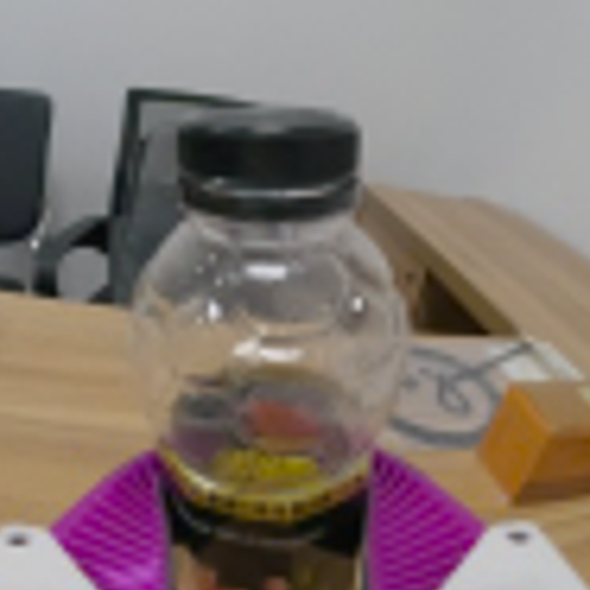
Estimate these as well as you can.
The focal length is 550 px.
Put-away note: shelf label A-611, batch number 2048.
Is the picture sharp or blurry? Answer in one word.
Blurry
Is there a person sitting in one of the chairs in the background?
No, the chairs in view have nobody sitting in them.
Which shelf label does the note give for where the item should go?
The item should go to shelf label A-611.
Now find how far the spot @ (x=555, y=440) is from point (x=28, y=79).
1.56 m
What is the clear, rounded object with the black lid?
It is a clear bottle or jar.
How do point (x=28, y=79) and the spot @ (x=555, y=440) compare, which is closer to the camera?
The spot @ (x=555, y=440)
